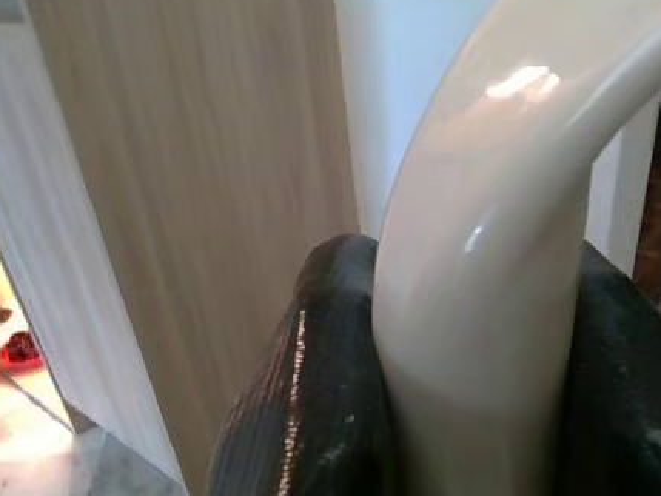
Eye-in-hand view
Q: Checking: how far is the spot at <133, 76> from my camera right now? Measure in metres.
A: Roughly 0.733 m from the viewpoint.
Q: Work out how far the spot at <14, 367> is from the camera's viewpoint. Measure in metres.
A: Looks like 1.419 m.
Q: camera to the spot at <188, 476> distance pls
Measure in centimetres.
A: Somewhere near 93.2 cm.
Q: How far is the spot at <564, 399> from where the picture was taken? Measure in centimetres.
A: 6.3 cm.
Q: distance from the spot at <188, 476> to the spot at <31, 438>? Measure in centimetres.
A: Roughly 47.8 cm in a straight line.
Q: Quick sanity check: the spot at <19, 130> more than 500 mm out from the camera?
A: Yep
